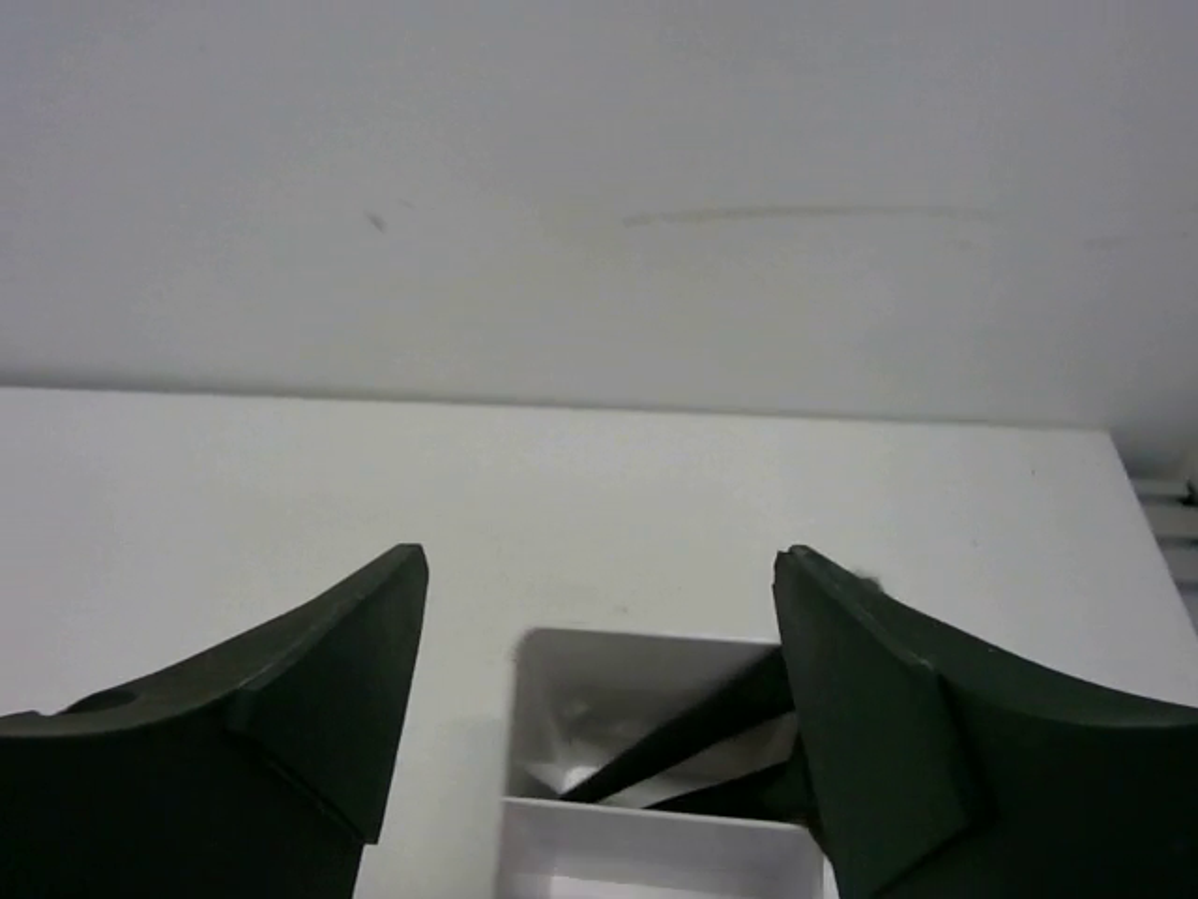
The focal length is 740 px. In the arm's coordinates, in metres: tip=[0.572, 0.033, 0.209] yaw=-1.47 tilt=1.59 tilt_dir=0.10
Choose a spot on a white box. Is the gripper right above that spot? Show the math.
White box: pixel (646, 647)
Going straight down, the gripper lands at: (634, 852)
Error right in the picture ~ 0.009 m
Error up in the picture ~ 0.027 m
Picture right, in the arm's axes = (cos(yaw), sin(yaw)) = (cos(-1.47), sin(-1.47)) = (0.101, -0.995)
Picture up, in the arm's axes = (-sin(yaw), cos(yaw)) = (0.995, 0.101)
Move = error right * picture right + error up * picture up = 0.009 * (0.101, -0.995) + 0.027 * (0.995, 0.101) = (0.028, -0.006) m
New position = tip + move = (0.572, 0.033) + (0.028, -0.006) = (0.600, 0.027) m
Distance to move = sqrt(0.028**2 + (-0.006)**2) = 0.029 m
Lined up (within 0.02 m)? 0.029 >= 0.02, so no
